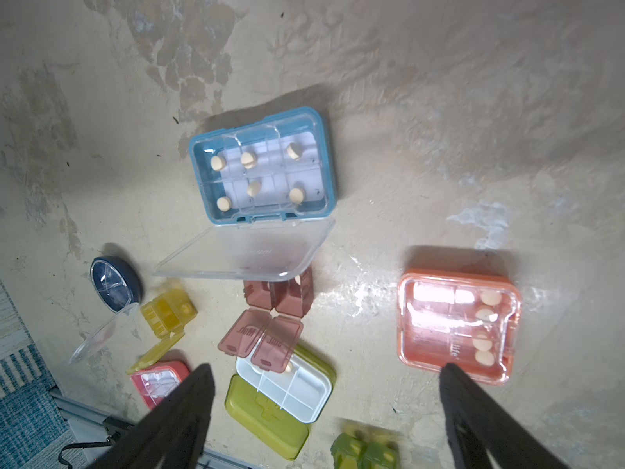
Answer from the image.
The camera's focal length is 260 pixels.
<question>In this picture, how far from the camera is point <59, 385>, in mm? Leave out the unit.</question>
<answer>585</answer>
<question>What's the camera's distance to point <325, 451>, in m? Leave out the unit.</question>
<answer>0.289</answer>
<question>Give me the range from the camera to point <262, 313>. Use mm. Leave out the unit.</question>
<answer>226</answer>
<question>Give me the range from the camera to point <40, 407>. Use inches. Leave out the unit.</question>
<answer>24.2</answer>
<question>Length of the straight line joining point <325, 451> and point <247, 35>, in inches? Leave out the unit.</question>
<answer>14.6</answer>
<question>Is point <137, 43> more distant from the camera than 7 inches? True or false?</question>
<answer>true</answer>
